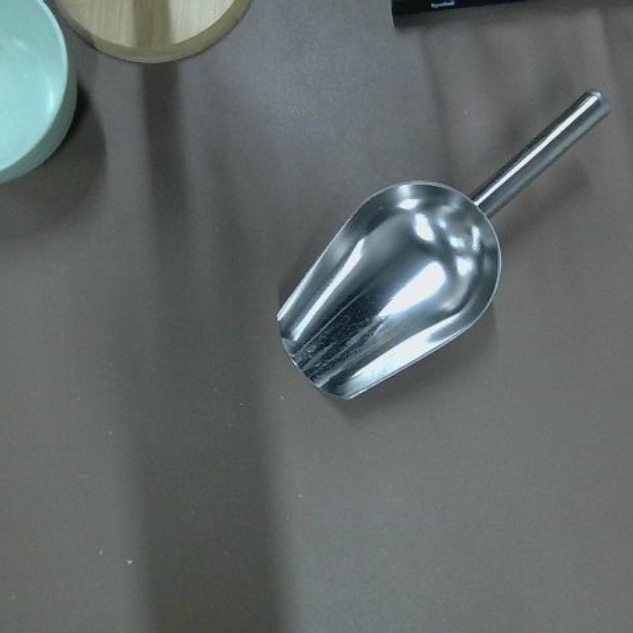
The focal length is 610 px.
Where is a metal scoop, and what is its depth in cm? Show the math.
Location: (405, 277)
Opposite edges: (306, 375), (590, 91)
Size in the image = sqrt((590 - 306)^2 + (375 - 91)^2) = 402 px
Real size: about 23.5 cm
Distance from the camera = focal length * real size / size in the image = 610 * 23.5 / 402 = 35.7 cm
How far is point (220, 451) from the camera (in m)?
0.393
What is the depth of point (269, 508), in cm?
38.9
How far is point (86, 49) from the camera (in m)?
0.422
